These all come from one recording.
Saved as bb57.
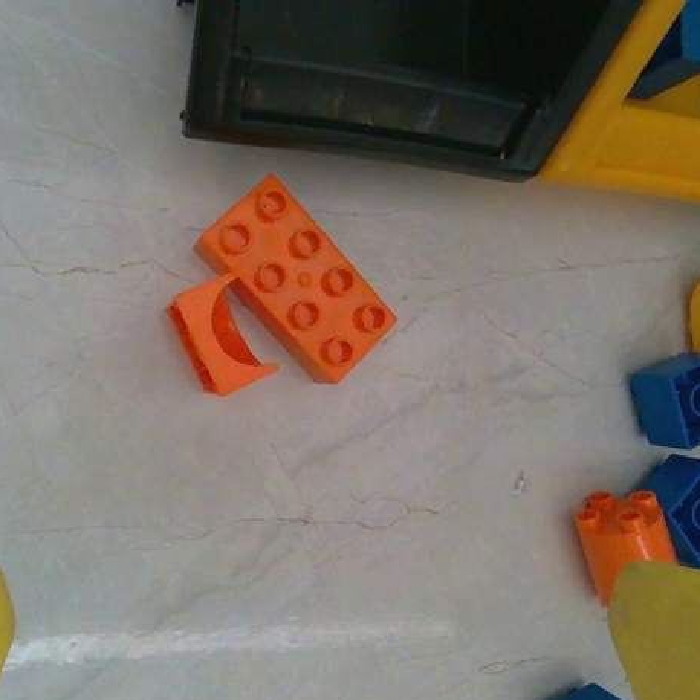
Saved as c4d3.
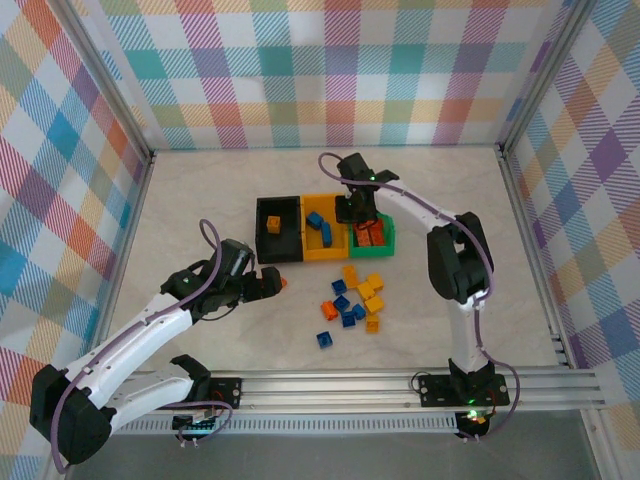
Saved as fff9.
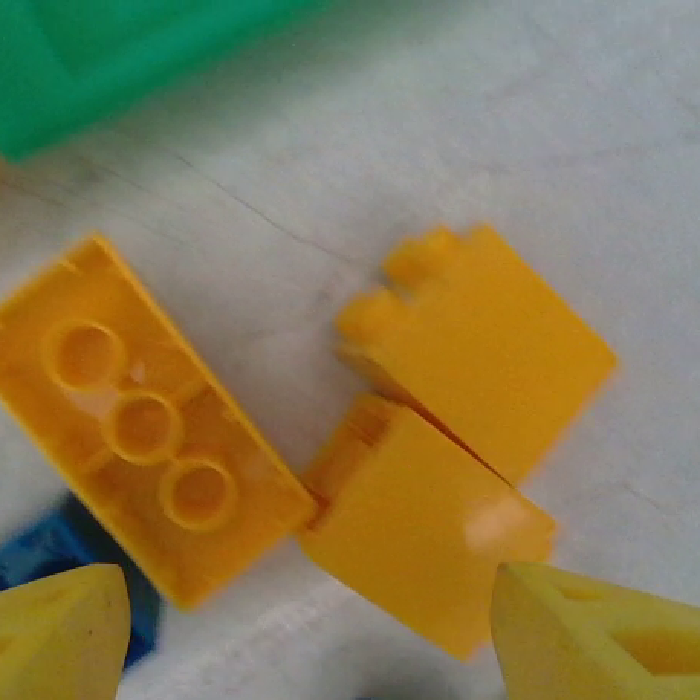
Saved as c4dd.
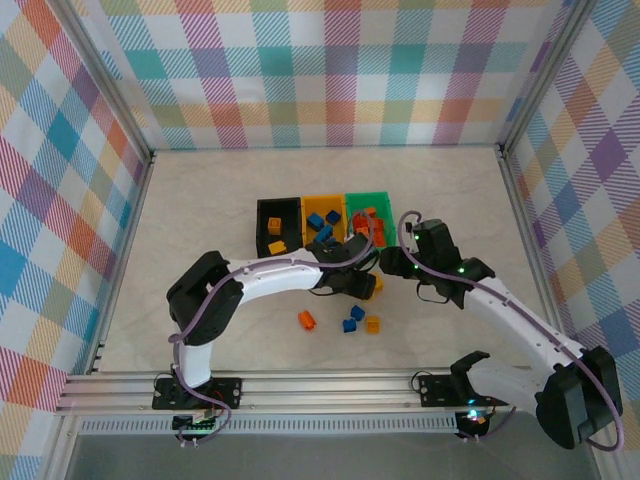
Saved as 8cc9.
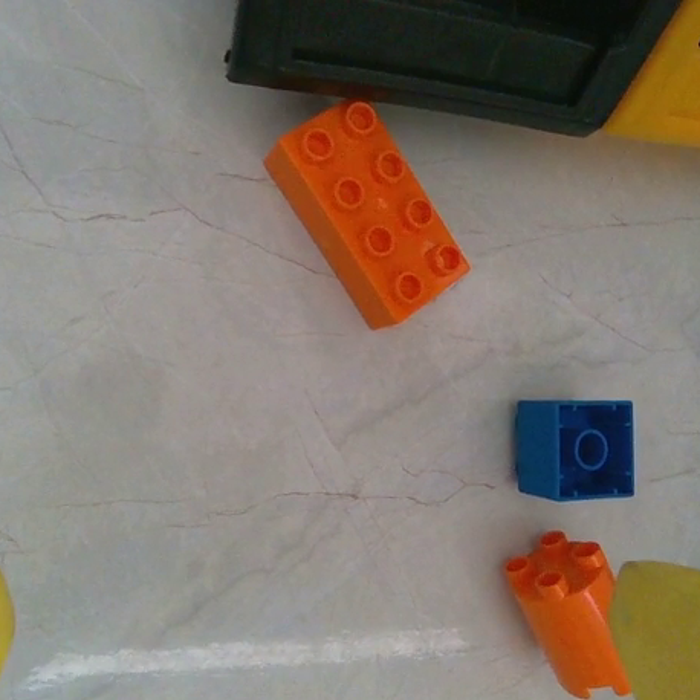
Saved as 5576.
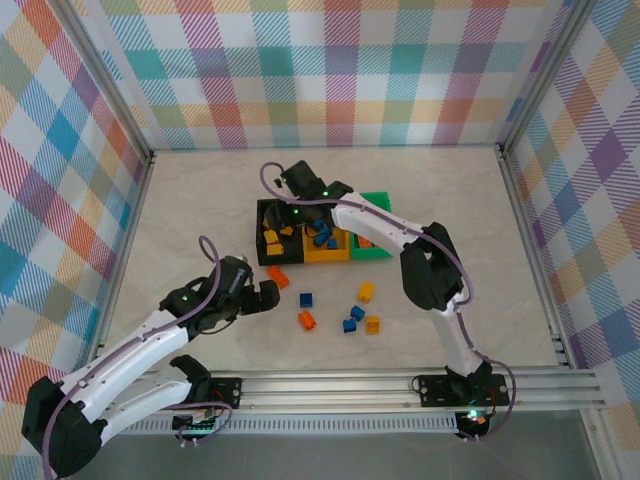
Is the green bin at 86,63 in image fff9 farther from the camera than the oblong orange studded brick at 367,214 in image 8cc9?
No.
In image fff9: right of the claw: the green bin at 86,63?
No.
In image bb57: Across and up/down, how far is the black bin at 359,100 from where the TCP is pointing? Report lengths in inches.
Right by 0.6 inches, up by 2.6 inches.
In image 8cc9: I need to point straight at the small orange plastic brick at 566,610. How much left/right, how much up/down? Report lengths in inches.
Right by 3.1 inches, down by 2.9 inches.
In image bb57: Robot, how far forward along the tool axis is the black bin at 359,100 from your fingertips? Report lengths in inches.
4.8 inches.
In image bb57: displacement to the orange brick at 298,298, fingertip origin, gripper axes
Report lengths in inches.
Left by 0.1 inches, up by 0.3 inches, forward by 4.5 inches.
